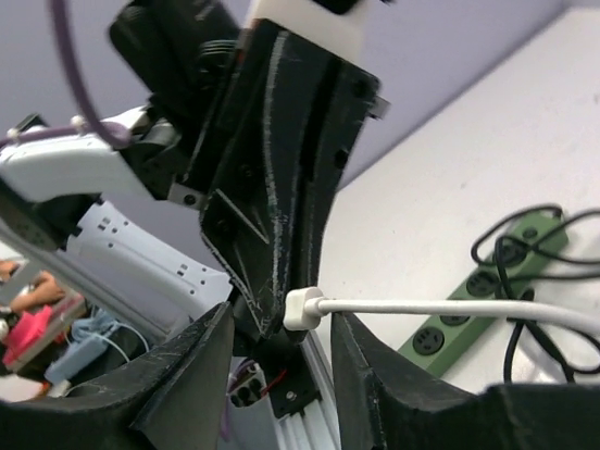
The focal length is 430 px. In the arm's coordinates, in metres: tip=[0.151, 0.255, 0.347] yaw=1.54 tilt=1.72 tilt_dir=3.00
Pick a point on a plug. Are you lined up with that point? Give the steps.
Plug: pixel (302, 315)
Where the gripper would land, going straight down: (289, 320)
Gap right in the image ≈ 0.006 m
Gap up in the image ≈ -0.002 m
Image right, in the arm's axes = (cos(yaw), sin(yaw)) = (cos(1.54), sin(1.54)) = (0.031, 1.000)
Image up, in the arm's axes = (-sin(yaw), cos(yaw)) = (-1.000, 0.031)
Move = gap right × image right + gap up × image up = 0.006 × (0.031, 1.000) + (-0.002) × (-1.000, 0.031) = (0.002, 0.006) m
New position = tip + move = (0.151, 0.255) + (0.002, 0.006) = (0.153, 0.261) m
Length of the move = √(0.002² + 0.006²) = 0.006 m
Lined up (within 0.02 m)? 0.006 < 0.02, so yes
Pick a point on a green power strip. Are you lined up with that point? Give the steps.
Green power strip: pixel (442, 339)
Where the gripper would land, going straight down: (289, 320)
Gap right in the image ≈ -0.015 m, after correcting for the viewing angle (in raw pixels, the point is right of the landing spot)
Gap up in the image ≈ 0.202 m, after correcting for the viewing angle (in raw pixels, the point is below the landing spot)
Image right, in the arm's axes = (cos(yaw), sin(yaw)) = (cos(1.54), sin(1.54)) = (0.031, 1.000)
Image up, in the arm's axes = (-sin(yaw), cos(yaw)) = (-1.000, 0.031)
Move = gap right × image right + gap up × image up = -0.015 × (0.031, 1.000) + 0.202 × (-1.000, 0.031) = (-0.202, -0.009) m
New position = tip + move = (0.151, 0.255) + (-0.202, -0.009) = (-0.051, 0.246) m
Length of the move = √((-0.202)² + (-0.009)²) = 0.202 m
Lined up (within 0.02 m)? 0.202 ≥ 0.02, so no
